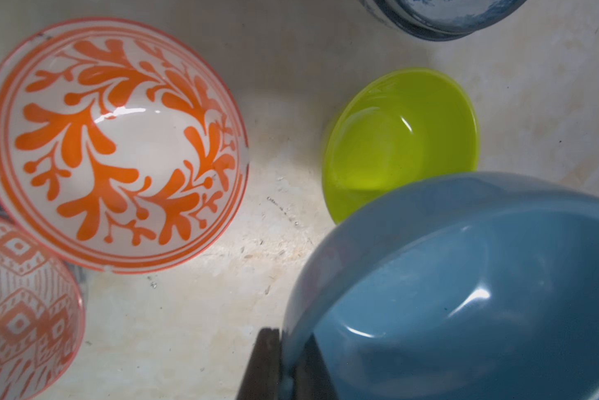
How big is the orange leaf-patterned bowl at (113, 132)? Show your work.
Actual span ~ 11.1 cm
Edges: (43, 242), (185, 46)
Span in pixels = sqrt((185 - 43)**2 + (242 - 46)**2) = 242 px
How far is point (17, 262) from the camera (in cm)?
18.1
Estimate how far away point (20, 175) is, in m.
0.129
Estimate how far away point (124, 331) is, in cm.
21.6
